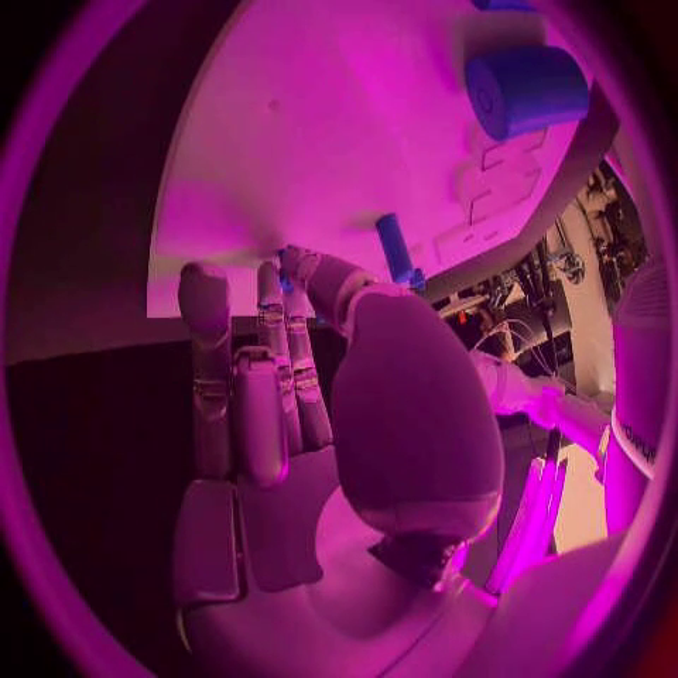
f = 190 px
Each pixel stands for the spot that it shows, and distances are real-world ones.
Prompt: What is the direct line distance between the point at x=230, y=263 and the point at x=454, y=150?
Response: approximately 0.167 metres

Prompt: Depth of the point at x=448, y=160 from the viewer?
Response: approximately 0.091 metres

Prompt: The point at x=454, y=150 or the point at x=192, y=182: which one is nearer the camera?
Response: the point at x=192, y=182

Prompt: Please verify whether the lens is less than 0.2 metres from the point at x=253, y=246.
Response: yes

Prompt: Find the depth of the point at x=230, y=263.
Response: approximately 0.126 metres

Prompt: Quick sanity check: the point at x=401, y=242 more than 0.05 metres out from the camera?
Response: yes

